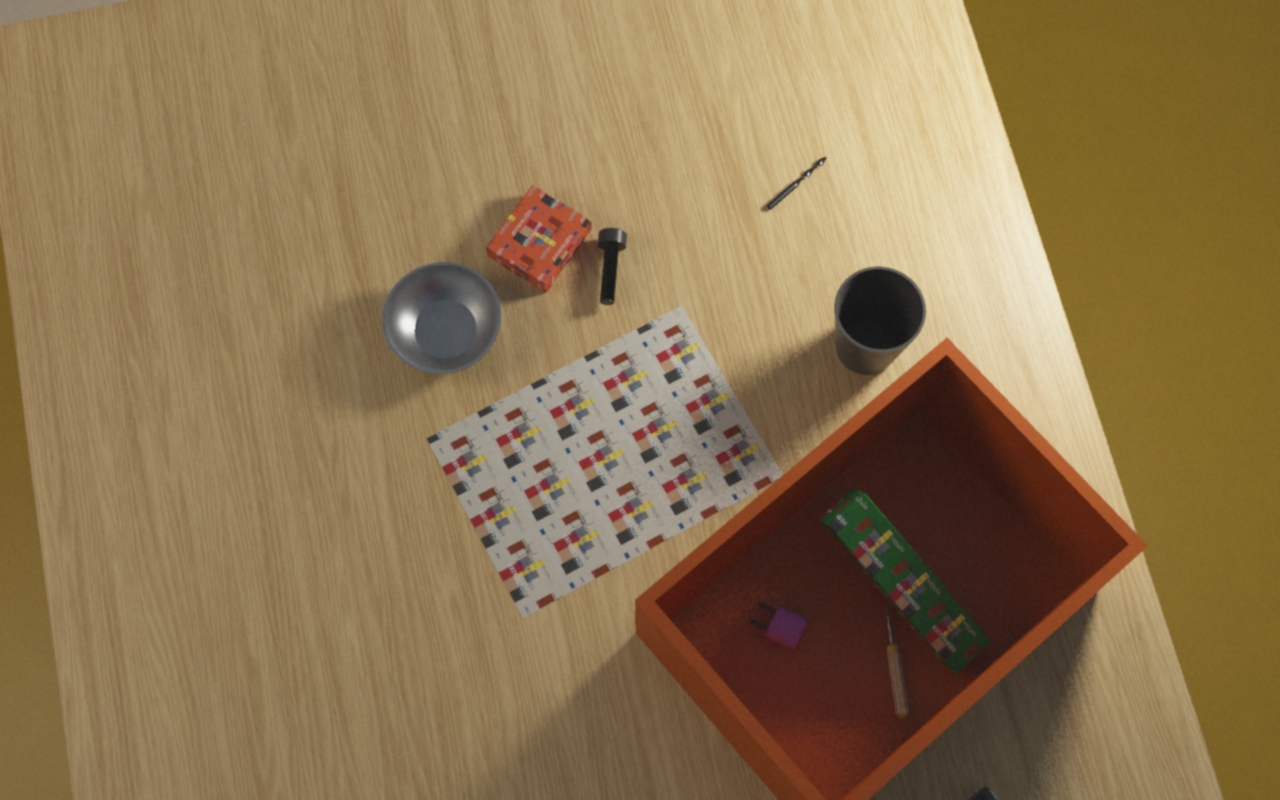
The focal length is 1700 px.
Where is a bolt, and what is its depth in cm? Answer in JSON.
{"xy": [611, 249], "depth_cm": 175.8}
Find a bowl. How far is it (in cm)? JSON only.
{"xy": [441, 318], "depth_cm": 175.4}
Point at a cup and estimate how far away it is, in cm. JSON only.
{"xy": [876, 318], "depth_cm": 174.8}
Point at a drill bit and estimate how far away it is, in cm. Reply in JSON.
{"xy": [795, 184], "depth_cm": 179.9}
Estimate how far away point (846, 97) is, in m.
1.84
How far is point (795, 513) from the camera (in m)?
1.69
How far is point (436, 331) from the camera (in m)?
1.75
